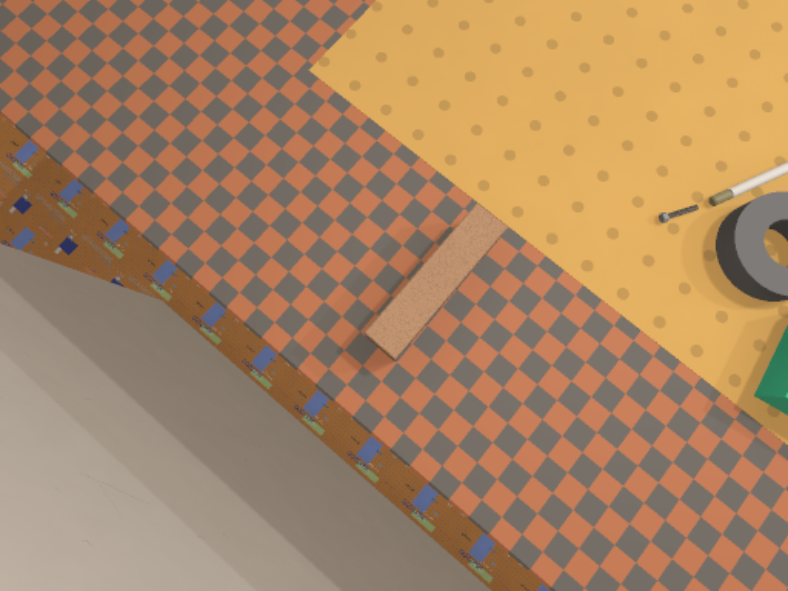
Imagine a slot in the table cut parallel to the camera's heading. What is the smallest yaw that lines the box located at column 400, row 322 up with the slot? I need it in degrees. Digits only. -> 40
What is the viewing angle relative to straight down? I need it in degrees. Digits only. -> 10
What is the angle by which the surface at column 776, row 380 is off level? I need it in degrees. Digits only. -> 90
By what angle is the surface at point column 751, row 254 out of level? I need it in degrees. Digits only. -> 0
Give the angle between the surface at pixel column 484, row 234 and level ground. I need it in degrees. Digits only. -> 0
